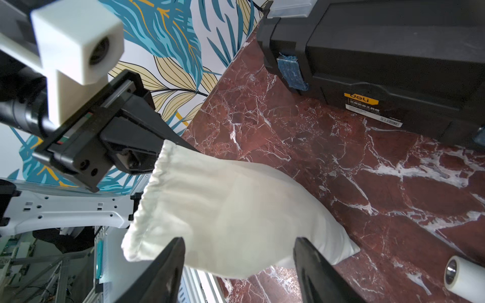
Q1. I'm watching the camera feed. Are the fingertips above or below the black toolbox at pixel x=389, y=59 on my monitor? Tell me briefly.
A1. In the image, the fingertips are below the black toolbox at pixel x=389, y=59.

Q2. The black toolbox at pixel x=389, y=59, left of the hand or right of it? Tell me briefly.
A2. Right, as far as I can tell.

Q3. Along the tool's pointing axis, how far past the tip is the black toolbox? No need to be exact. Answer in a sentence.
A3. That'd be 138 millimetres.

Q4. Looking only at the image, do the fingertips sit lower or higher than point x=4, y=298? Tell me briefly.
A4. In the image, the fingertips appear higher than point x=4, y=298.

